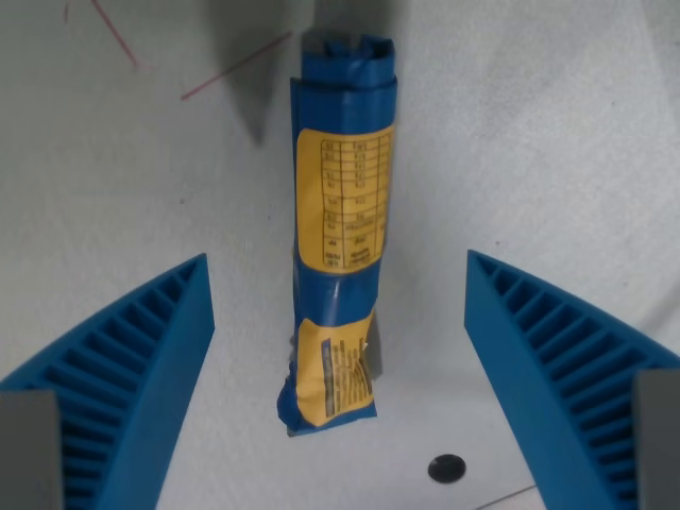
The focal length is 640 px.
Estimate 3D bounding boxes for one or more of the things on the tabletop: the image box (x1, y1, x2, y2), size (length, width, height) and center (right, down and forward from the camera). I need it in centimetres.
blue rolled plastic packet: [277, 35, 397, 434]; [14.7, 3.6, 3.6]; [-0.3, -0.2, 23.7] cm

